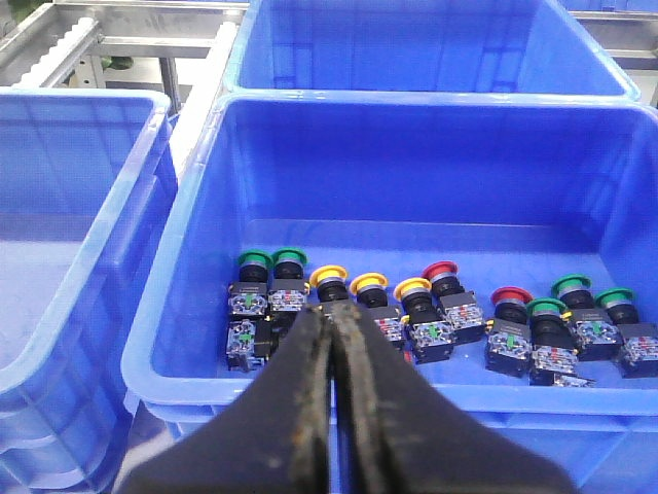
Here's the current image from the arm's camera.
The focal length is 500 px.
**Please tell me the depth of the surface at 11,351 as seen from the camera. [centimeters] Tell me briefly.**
Seen from the camera, the surface at 11,351 lies at a depth of 45.3cm.

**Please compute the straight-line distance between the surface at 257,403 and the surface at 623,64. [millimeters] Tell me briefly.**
Measured point to point, the surface at 257,403 and the surface at 623,64 are 1273mm apart.

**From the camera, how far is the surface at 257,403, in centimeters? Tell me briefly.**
Seen from the camera, the surface at 257,403 lies at a depth of 7.4cm.

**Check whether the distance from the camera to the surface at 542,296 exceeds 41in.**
no

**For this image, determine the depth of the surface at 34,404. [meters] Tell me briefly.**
In camera coordinates, the surface at 34,404 has a depth of 0.289m.

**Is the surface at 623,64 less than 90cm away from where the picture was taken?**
no

